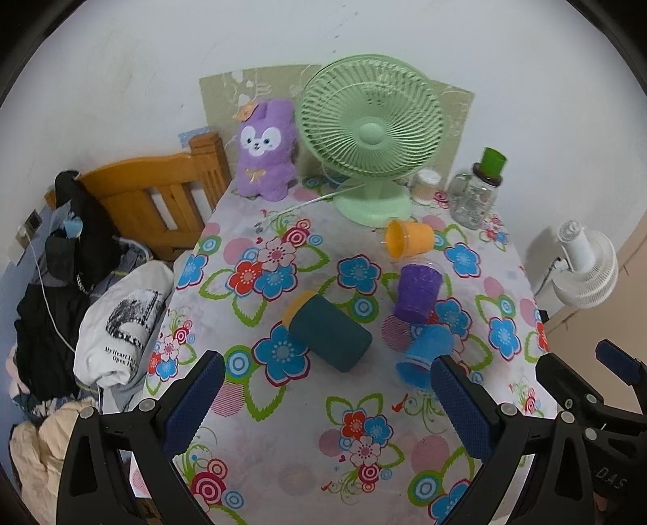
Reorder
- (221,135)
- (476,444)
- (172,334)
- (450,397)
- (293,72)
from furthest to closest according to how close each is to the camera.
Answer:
1. (221,135)
2. (293,72)
3. (172,334)
4. (450,397)
5. (476,444)

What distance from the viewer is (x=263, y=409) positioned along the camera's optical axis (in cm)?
29.3

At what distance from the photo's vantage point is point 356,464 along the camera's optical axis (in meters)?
0.252

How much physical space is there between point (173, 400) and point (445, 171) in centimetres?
66.8

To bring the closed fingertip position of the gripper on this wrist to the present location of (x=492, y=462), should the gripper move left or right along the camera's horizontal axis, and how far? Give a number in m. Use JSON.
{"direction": "right", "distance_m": 0.046}

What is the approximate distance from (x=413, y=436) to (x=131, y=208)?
0.968 m

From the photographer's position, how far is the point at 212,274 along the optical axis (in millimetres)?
416

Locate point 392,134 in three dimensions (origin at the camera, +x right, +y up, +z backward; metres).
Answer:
(0.089, 0.197, -0.284)

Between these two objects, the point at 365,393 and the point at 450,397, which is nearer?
the point at 450,397

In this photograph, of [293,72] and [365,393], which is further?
[293,72]

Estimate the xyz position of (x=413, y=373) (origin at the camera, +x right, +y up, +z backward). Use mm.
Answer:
(123, -130, -317)

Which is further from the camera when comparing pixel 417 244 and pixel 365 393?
pixel 417 244

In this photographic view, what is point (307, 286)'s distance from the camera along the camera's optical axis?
40.3cm

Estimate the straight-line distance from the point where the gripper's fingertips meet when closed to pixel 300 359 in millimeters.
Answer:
222

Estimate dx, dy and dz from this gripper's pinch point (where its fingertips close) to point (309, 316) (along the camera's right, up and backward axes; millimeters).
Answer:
(-20, -11, -184)

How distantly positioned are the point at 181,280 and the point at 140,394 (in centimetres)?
29.7

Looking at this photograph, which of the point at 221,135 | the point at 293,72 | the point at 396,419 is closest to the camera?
the point at 396,419

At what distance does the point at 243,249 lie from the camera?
447 millimetres

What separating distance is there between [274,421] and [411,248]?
33.5cm

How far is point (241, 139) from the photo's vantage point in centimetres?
44.4

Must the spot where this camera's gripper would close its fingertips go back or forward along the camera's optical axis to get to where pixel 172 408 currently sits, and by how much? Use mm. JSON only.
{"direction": "back", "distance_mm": 65}

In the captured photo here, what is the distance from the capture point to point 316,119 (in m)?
0.297

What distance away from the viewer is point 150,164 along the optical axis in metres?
0.495

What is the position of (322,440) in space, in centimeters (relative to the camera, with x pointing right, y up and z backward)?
(-0.4, -20.5, -27.1)

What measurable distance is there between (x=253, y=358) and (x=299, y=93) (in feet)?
1.680

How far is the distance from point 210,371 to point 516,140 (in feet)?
2.397

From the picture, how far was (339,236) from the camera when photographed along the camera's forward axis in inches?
18.46
